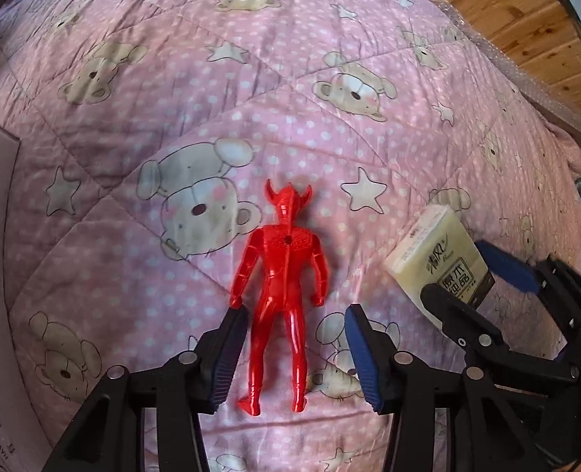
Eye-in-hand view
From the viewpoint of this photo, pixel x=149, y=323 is 10 centimetres away.
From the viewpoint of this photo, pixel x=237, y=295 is 11 centimetres away.
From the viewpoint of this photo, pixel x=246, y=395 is 11 centimetres away.
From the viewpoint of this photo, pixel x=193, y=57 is 12 centimetres away.
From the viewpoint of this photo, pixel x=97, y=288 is 10 centimetres away.
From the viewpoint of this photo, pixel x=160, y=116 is 11 centimetres away.
